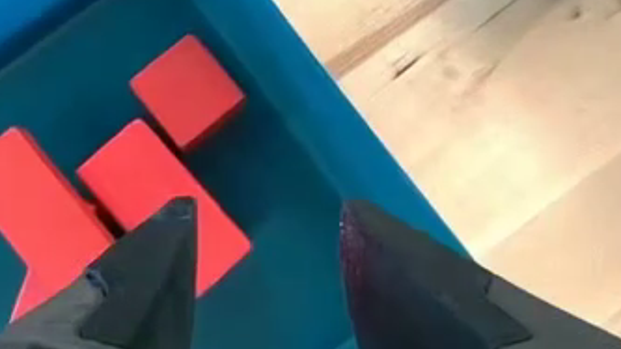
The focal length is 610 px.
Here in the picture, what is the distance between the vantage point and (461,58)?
0.248 m

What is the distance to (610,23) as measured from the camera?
0.839 ft

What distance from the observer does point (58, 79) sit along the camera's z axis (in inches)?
8.96

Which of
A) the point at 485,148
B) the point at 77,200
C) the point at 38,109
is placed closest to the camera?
the point at 77,200

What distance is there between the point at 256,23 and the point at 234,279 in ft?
0.319

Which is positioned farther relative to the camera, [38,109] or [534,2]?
[534,2]

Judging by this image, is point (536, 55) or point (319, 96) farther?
point (536, 55)

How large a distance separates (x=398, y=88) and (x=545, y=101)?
0.191 ft

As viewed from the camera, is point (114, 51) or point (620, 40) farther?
point (620, 40)

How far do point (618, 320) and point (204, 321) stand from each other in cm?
15.6

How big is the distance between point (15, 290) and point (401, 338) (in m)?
0.188

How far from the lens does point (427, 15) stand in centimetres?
24.7

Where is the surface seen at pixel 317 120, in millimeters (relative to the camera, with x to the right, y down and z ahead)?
(2, -19, 217)

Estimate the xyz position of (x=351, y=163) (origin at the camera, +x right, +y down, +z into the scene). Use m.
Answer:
(0.013, -0.004, 0.218)

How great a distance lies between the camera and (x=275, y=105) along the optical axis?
237mm

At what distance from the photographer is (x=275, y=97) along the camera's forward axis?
23.6 centimetres

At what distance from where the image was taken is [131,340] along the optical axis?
59 millimetres

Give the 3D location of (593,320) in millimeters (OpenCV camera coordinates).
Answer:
(105, 54, 249)

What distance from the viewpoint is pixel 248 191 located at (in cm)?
23.5

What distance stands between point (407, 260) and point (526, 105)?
0.185 m

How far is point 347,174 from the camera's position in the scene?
0.751ft

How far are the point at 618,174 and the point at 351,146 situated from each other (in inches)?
4.61

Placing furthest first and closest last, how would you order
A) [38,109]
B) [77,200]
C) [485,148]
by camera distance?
1. [485,148]
2. [38,109]
3. [77,200]
